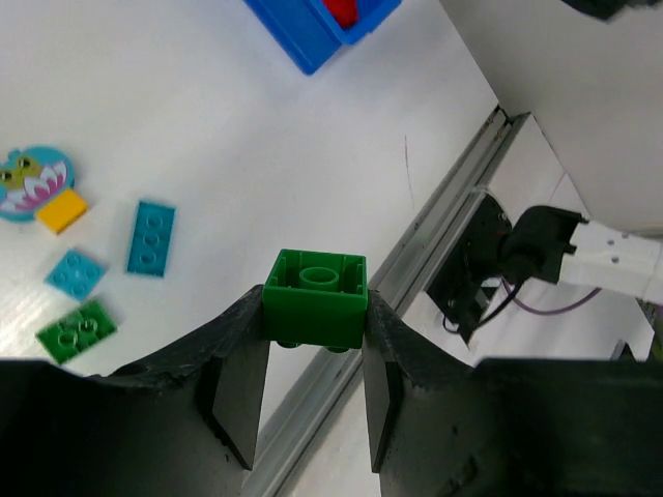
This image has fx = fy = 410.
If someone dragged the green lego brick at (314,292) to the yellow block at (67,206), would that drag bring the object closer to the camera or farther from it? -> farther
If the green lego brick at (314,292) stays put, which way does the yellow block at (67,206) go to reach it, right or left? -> right
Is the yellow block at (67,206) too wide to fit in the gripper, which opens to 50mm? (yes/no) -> no
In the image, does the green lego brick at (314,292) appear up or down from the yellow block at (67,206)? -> down
